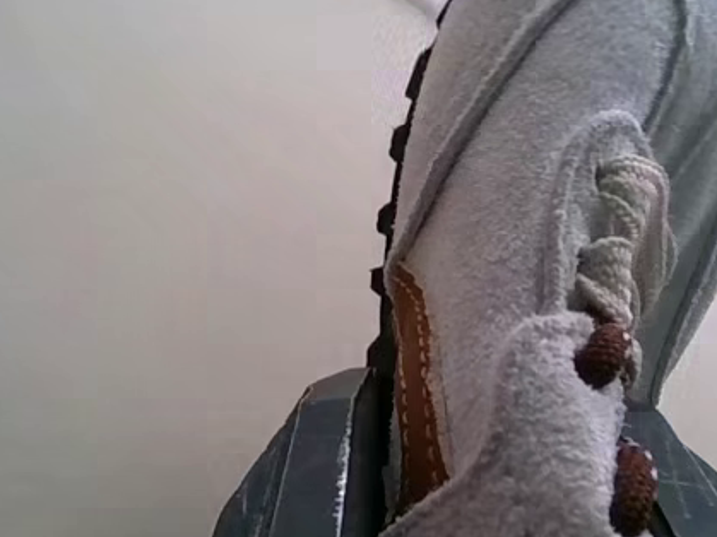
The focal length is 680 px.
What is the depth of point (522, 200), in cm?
7.1
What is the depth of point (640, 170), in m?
0.073
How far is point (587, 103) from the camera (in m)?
0.073
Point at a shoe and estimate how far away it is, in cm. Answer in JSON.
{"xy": [575, 144], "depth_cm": 7.1}
